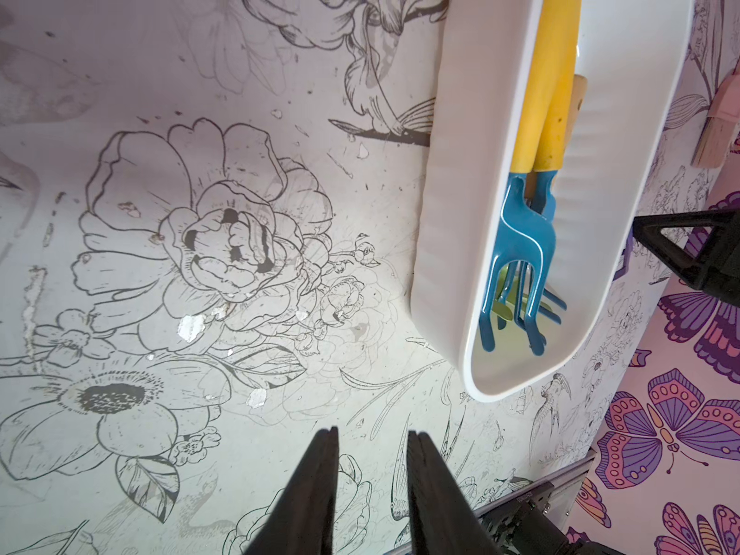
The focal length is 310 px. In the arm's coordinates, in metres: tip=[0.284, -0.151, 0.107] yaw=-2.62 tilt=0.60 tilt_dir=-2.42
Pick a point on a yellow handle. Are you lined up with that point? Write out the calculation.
Yellow handle: pixel (545, 58)
Spot straight below the gripper: (275, 315)
Error right in the image ≈ 0.131 m
Error up in the image ≈ 0.119 m
Image right, in the arm's axes = (cos(yaw), sin(yaw)) = (cos(-2.62), sin(-2.62)) = (-0.867, -0.498)
Image up, in the arm's axes = (-sin(yaw), cos(yaw)) = (0.498, -0.867)
Move = error right × image right + error up × image up = 0.131 × (-0.867, -0.498) + 0.119 × (0.498, -0.867) = (-0.054, -0.168) m
New position = tip + move = (0.284, -0.151) + (-0.054, -0.168) = (0.230, -0.319) m
Distance to move = √((-0.054)² + (-0.168)²) = 0.176 m
Lined up (within 0.02 m)? 0.176 ≥ 0.02, so no
